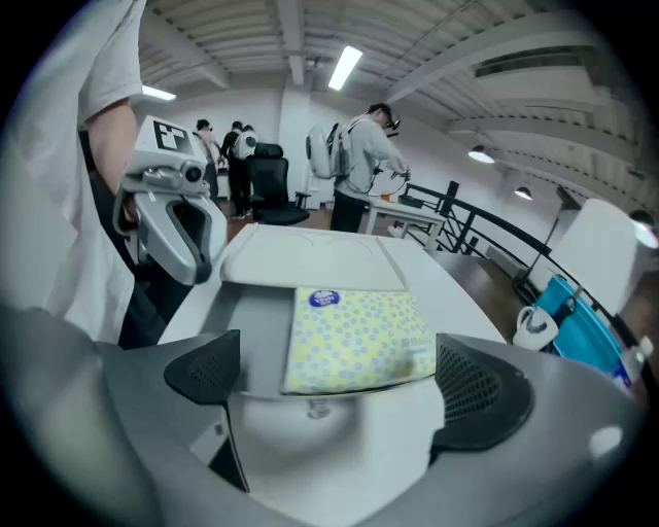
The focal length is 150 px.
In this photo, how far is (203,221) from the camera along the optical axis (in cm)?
12.8

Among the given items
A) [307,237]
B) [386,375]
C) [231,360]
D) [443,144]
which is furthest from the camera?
[443,144]

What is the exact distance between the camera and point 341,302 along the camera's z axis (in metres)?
0.165

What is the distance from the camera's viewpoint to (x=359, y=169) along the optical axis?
0.954m

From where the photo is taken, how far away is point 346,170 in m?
0.975

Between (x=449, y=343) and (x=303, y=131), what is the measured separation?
3.769 metres

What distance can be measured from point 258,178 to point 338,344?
178.0cm

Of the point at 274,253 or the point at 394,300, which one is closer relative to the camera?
the point at 394,300

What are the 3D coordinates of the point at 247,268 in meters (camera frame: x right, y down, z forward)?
(-0.107, 0.009, 0.186)

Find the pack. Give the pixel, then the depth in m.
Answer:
(355,335), 0.138 m

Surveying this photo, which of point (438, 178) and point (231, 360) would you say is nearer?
point (231, 360)

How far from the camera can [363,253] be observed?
0.260 metres

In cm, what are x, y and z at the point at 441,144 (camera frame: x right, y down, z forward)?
(278.5, -294.2, 287.2)

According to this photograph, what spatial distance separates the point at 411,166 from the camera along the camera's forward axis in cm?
322.1

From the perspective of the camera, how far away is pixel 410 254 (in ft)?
1.493

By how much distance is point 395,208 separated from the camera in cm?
122.6

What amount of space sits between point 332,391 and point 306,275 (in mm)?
130

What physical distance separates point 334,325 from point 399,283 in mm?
115
